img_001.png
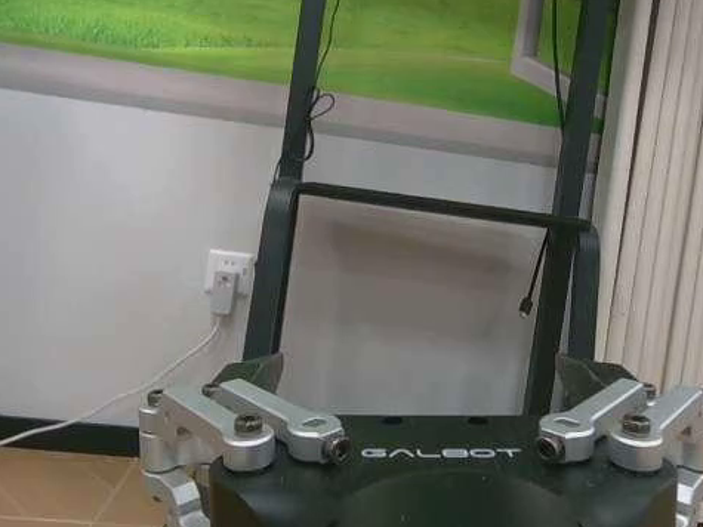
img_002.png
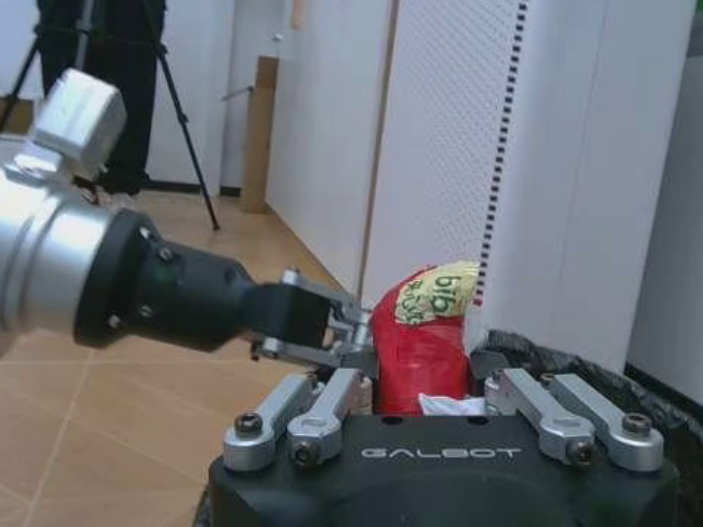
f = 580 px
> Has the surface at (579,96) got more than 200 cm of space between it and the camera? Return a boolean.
False
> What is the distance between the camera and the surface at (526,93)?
76 cm.
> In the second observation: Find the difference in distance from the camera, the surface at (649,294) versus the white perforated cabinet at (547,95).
36 cm.
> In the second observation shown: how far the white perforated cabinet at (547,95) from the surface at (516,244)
21 cm.
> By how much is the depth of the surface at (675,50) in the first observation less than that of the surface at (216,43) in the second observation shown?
191 cm.
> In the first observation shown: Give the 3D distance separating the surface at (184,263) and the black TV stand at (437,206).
55 cm.
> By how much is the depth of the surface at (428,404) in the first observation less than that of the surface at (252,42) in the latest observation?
174 cm.
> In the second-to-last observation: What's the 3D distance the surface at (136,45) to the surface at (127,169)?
24 cm.
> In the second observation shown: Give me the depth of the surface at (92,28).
170 cm.
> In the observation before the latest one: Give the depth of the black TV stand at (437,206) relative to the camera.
88 cm.
